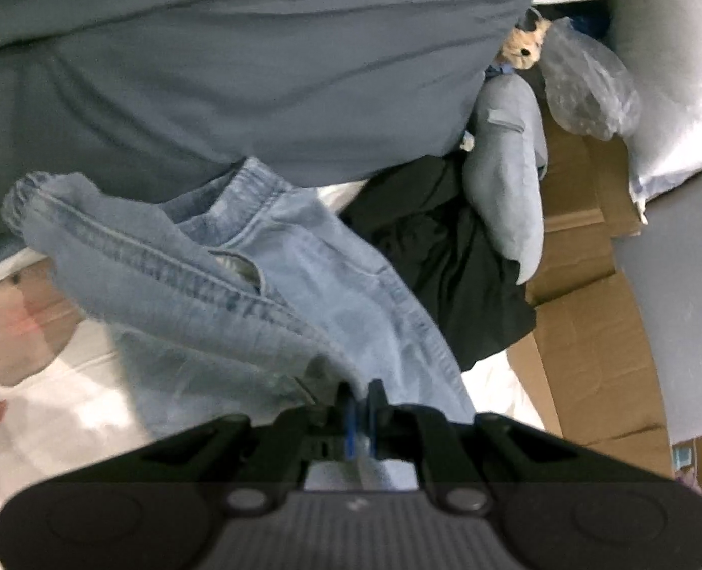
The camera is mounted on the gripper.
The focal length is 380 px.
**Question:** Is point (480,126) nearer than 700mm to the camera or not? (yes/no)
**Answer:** Yes.

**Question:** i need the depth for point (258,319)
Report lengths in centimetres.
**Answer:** I'd say 14.0cm.

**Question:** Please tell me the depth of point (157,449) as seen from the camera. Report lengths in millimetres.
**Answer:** About 71mm.

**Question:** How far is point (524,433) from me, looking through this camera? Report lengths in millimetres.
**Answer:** The camera is 79mm from point (524,433).

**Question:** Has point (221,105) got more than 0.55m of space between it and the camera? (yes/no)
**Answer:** No.

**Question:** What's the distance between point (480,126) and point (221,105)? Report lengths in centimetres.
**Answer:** Straight line: 28.7cm.

